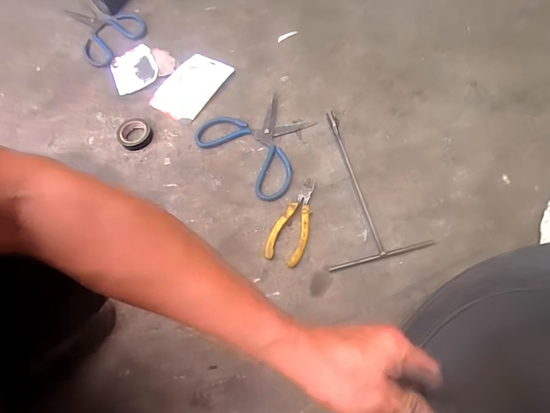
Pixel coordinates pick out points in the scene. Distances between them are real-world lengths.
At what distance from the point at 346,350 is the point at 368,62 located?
0.590m

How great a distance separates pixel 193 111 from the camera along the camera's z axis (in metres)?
0.658

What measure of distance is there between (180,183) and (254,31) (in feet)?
1.244

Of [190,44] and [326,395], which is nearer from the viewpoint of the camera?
[326,395]

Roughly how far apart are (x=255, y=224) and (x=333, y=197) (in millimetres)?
141

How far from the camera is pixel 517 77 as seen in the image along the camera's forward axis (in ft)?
2.032

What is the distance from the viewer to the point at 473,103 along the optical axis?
599 mm

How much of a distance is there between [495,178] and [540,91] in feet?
0.746

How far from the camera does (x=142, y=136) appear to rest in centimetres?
61.3

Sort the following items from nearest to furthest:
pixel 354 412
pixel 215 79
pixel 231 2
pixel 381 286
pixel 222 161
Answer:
1. pixel 354 412
2. pixel 381 286
3. pixel 222 161
4. pixel 215 79
5. pixel 231 2

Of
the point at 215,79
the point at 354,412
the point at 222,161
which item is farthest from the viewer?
the point at 215,79

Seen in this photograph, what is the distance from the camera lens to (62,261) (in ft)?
0.663

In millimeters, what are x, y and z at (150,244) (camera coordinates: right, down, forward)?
(-82, 25, 208)

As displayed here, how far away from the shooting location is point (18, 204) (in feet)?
0.594

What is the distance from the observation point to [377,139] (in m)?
0.583

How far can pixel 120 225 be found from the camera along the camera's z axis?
0.654 feet

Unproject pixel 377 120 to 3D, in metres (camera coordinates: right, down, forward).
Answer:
(0.193, -0.163, 0.595)

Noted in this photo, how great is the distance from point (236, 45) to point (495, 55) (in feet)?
1.751

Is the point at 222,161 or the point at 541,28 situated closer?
the point at 222,161

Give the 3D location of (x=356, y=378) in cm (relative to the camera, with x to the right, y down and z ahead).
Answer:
(5.5, 11.7, 21.6)

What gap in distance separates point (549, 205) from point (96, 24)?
0.980 metres

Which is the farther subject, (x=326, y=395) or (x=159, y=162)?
(x=159, y=162)

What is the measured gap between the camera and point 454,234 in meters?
0.512
